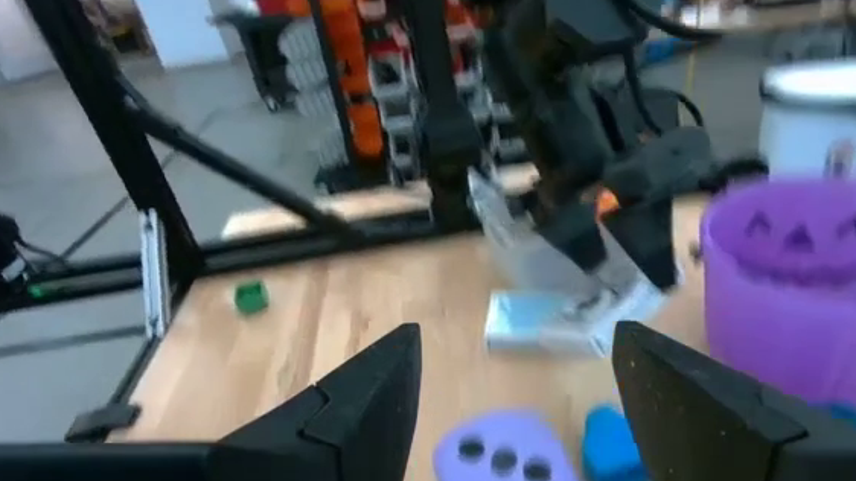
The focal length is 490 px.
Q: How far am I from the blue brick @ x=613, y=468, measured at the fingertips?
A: 0.28 m.
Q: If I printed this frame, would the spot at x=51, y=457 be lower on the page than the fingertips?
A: Yes.
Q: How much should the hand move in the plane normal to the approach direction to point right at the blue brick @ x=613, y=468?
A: 0.09 m right and 0.20 m down.
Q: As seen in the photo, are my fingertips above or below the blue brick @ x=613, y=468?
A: Above.
